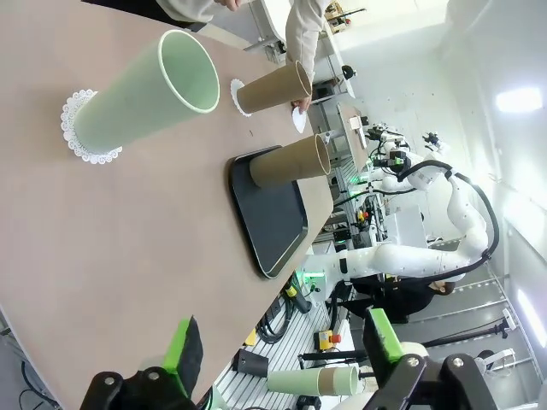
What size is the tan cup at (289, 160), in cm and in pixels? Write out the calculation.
True size ≈ 17.1 cm
Edge pixels: (249, 169), (327, 153)
Size in the image = sqrt((327 - 249)^2 + (169 - 153)^2) = 80 px
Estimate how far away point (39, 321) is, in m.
0.217
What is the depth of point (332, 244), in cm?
273.9
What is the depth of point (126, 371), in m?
0.291
